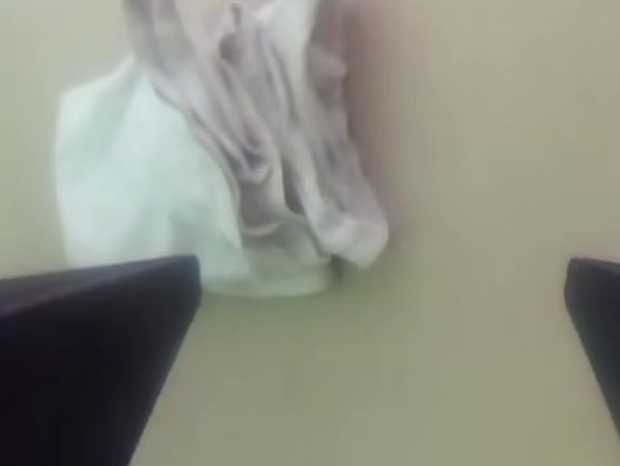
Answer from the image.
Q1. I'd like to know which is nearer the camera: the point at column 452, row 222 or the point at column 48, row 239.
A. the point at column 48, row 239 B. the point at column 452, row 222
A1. B. the point at column 452, row 222

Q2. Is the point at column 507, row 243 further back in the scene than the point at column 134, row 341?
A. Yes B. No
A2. A. Yes

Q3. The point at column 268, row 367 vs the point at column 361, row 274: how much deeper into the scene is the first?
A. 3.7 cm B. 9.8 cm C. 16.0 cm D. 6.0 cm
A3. D. 6.0 cm

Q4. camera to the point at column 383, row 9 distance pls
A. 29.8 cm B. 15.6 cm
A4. A. 29.8 cm

